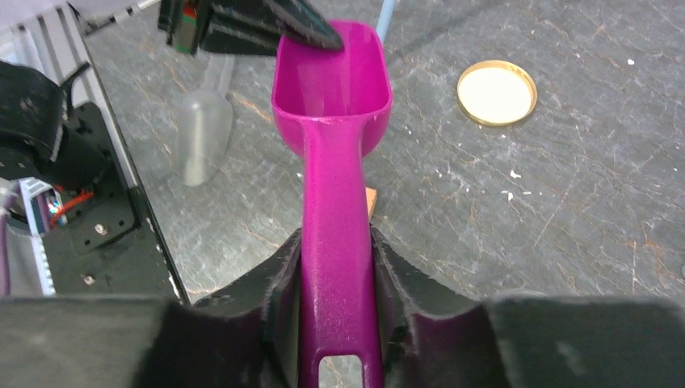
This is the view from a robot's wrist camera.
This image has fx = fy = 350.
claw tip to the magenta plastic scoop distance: 0.103 metres.
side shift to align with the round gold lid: 0.180 metres right.
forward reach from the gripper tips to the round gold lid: 0.270 metres.
